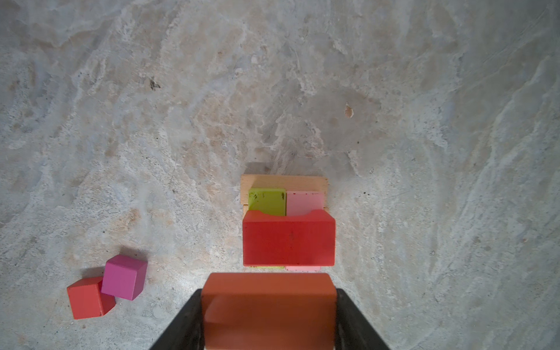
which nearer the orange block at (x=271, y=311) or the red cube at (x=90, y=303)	the orange block
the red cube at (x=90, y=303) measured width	33mm
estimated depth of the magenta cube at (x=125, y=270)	179mm
